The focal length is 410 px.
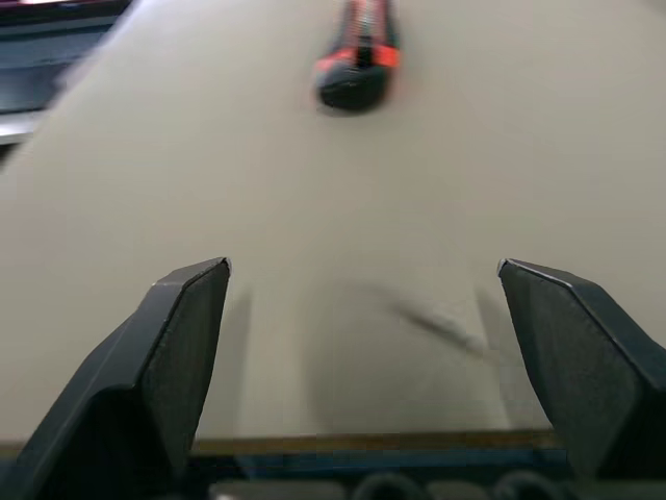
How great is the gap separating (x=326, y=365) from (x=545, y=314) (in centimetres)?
5.6

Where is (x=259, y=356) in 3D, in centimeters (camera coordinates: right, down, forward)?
(-2.0, 2.9, 11.3)

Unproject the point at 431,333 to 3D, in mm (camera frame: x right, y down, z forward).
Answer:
(27, 23, 113)

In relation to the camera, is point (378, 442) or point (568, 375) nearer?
point (568, 375)

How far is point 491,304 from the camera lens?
4.63 inches

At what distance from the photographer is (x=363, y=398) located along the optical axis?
105 mm

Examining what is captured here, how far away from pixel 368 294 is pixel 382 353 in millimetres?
19

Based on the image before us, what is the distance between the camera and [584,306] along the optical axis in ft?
0.231

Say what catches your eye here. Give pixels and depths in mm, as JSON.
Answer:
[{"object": "knife", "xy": [356, 56], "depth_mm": 200}]

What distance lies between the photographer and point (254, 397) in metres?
0.107

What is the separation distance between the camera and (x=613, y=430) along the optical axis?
6.3 cm

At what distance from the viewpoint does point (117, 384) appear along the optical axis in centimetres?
5.8

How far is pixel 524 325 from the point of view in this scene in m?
0.089

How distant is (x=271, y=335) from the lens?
0.117 metres

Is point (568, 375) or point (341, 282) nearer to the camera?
point (568, 375)

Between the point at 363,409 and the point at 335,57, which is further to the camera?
the point at 335,57

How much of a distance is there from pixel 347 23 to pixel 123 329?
0.681 ft

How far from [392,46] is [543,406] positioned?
0.187 meters
